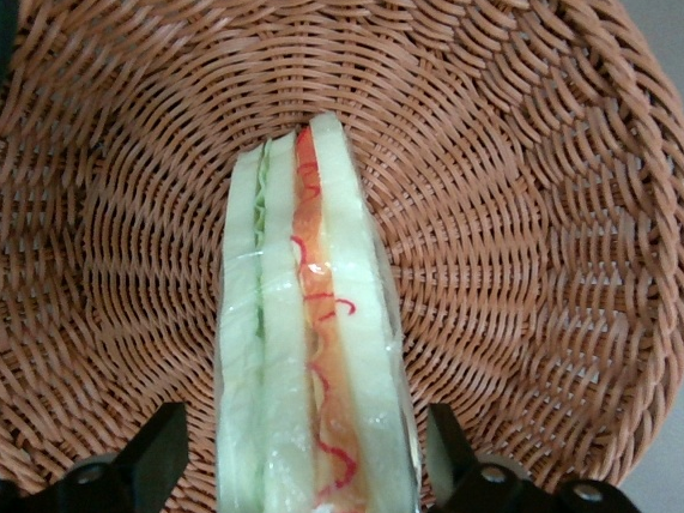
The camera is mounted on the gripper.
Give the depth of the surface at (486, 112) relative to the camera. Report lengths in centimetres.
19.9 centimetres.
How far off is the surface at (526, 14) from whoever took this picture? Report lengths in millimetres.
163 millimetres.
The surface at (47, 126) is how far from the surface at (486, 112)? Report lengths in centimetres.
18.3 centimetres.
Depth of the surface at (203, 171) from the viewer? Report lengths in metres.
0.212 metres.
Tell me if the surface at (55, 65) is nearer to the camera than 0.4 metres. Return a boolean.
True
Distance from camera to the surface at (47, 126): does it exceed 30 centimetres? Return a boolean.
False
